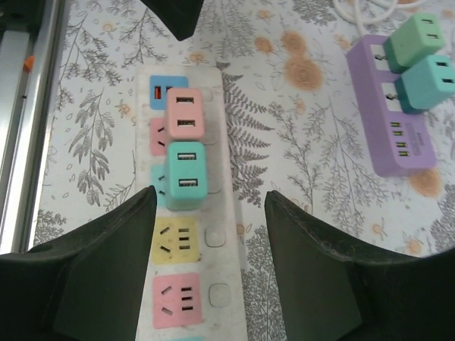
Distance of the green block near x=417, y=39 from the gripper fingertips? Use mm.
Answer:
It measures 276 millimetres.
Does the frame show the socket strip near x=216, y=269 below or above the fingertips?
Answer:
In the frame, the socket strip near x=216, y=269 is below the fingertips.
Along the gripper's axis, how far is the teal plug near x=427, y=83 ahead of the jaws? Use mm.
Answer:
150 millimetres more.
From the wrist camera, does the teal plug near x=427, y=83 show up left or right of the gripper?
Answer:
Should be right.
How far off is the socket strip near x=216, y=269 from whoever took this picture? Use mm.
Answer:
It's about 222 millimetres away.
